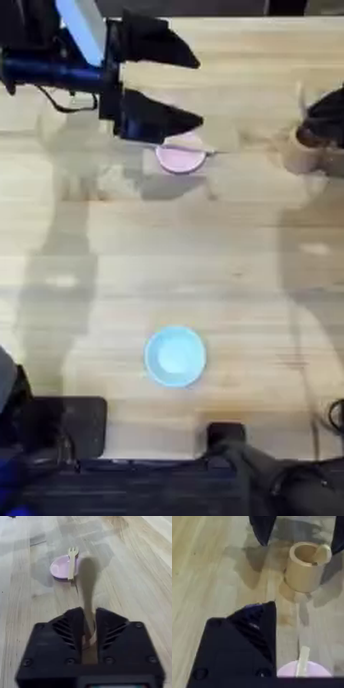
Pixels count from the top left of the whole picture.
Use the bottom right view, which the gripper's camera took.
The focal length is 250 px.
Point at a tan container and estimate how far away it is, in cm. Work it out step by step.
Position in the image: (307, 569)
Edge pixels: (301, 592), (312, 543)
Span in pixels = √((312 - 301)² + (592 - 543)²) = 50 px
Actual span ≈ 7.9 cm
Depth = focal length × actual span / span in pixels = 250 × 7.9 / 50 = 39.5 cm
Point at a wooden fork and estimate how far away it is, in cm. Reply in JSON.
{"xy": [302, 660], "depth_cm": 31.0}
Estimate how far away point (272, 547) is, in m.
0.474
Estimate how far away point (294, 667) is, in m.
0.305
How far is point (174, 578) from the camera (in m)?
0.401
